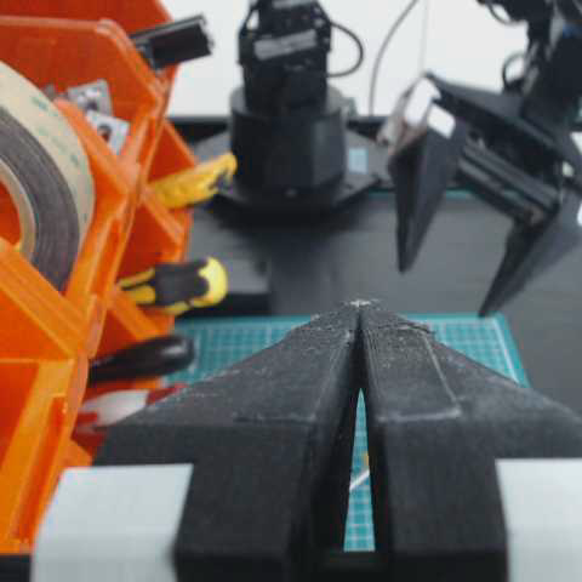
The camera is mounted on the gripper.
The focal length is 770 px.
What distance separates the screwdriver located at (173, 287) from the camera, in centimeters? The camera is 39.7 cm from the screwdriver located at (173, 287).
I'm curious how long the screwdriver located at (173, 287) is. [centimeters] 5.1 cm or so.
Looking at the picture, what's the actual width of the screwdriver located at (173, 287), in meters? 0.027 m or so.
